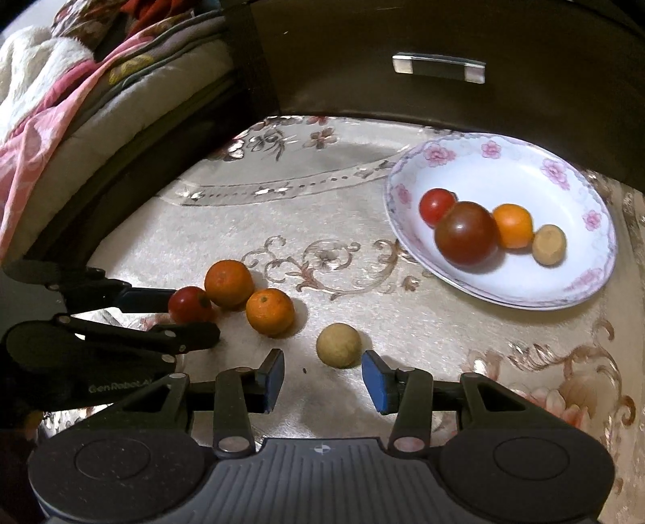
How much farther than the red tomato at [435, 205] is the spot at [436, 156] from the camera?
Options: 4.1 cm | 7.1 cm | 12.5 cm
4.1 cm
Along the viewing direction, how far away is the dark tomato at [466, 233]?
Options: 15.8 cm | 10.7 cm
15.8 cm
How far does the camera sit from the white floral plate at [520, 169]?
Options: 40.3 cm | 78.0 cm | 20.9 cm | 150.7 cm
20.9 cm
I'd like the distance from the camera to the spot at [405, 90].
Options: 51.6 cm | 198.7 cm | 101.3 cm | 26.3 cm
26.3 cm
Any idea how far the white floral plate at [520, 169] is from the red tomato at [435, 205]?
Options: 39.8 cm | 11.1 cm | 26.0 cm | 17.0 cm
11.1 cm
